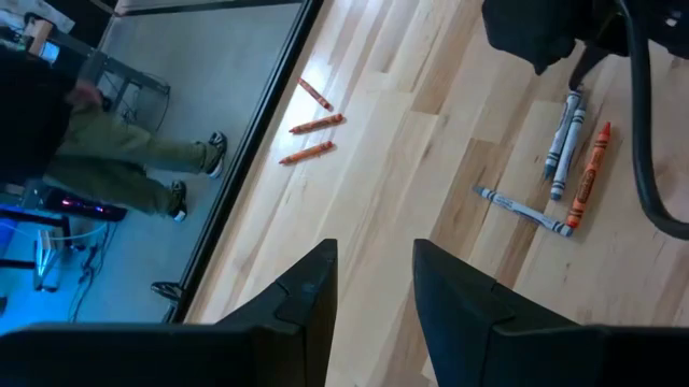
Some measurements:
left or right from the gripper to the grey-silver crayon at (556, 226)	right
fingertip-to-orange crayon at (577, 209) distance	245 millimeters
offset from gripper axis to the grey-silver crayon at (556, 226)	162 millimeters to the right and 65 millimeters down
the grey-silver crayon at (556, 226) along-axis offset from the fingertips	165 millimeters
